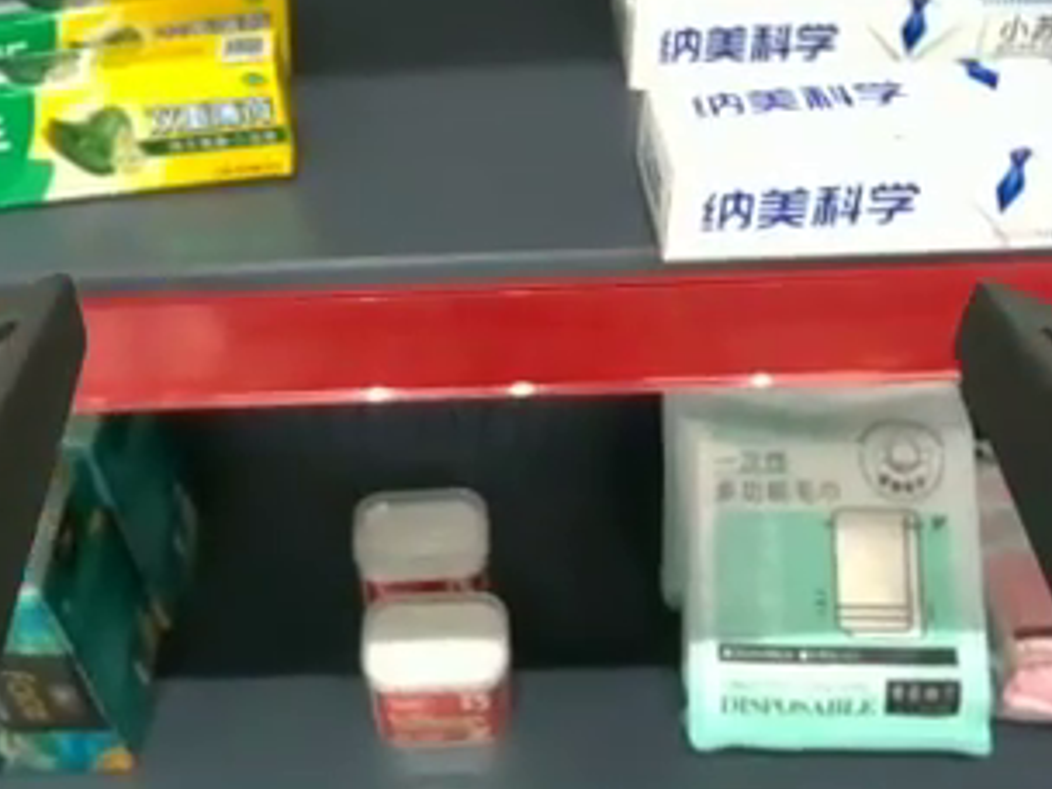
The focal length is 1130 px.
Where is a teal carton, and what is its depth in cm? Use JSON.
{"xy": [825, 472], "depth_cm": 67.4}
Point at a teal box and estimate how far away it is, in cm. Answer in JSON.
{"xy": [70, 693], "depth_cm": 60.7}
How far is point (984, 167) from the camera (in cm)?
34.9
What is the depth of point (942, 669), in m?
0.653
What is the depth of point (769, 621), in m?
0.658
